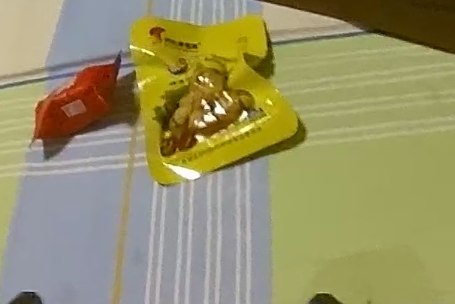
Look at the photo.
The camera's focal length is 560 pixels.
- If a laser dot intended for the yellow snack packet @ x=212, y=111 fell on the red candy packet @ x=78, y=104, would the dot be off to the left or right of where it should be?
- left
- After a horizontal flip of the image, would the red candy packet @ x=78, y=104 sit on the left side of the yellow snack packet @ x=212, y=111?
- no
